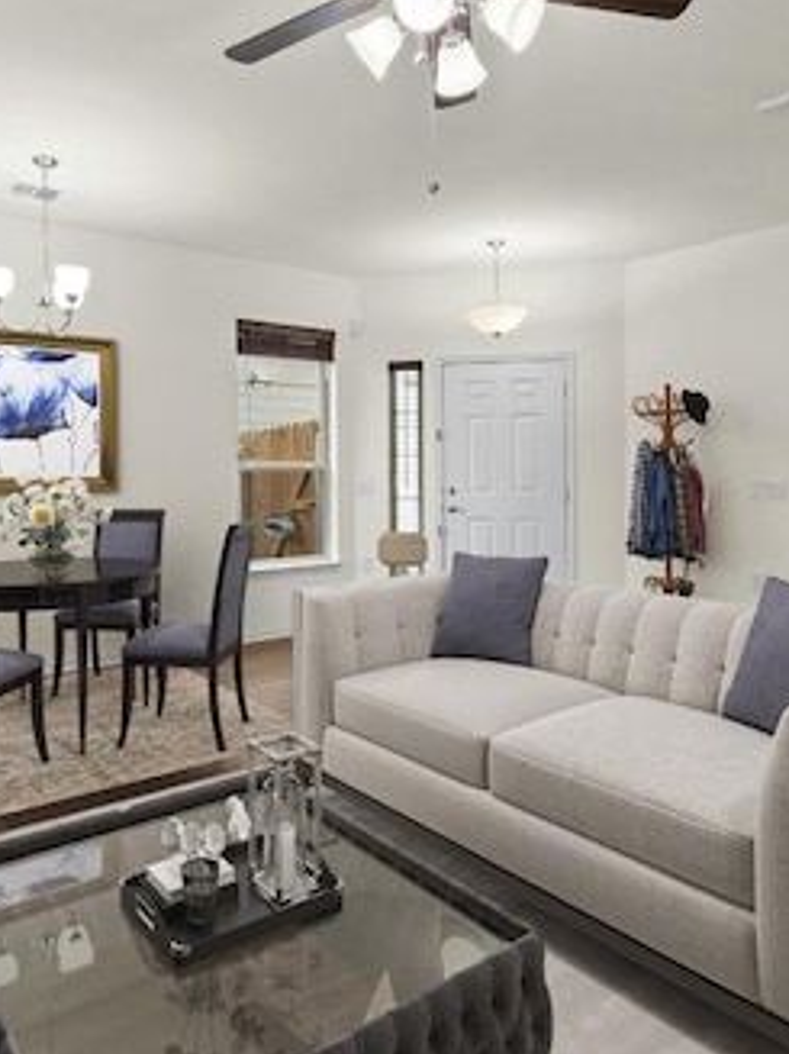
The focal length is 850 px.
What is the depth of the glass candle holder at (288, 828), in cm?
190.2
